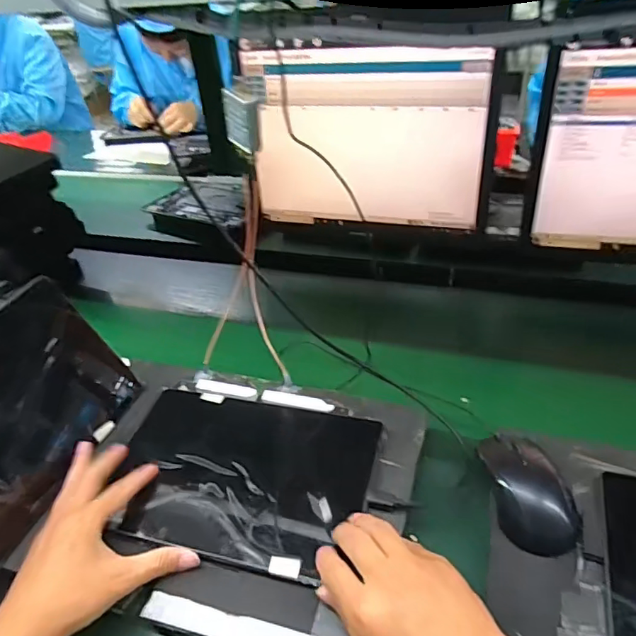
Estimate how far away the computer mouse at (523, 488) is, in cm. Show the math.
Edges: (507, 435), (553, 557)
Real span ~ 11.4 cm
Span in the image = sqrt((553 - 507)**2 + (557 - 435)**2) = 130 px
Focal length ~ 520 px
Distance = focal length * real span / span in the image = 520 * 11.4 / 130 = 45.6 cm
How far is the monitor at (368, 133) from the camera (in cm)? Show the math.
Edges: (240, 68), (493, 68)
Real span ~ 37.0 cm
Span in the image = 493 - 240 = 253 px
Distance = focal length * real span / span in the image = 520 * 37.0 / 253 = 76.0 cm
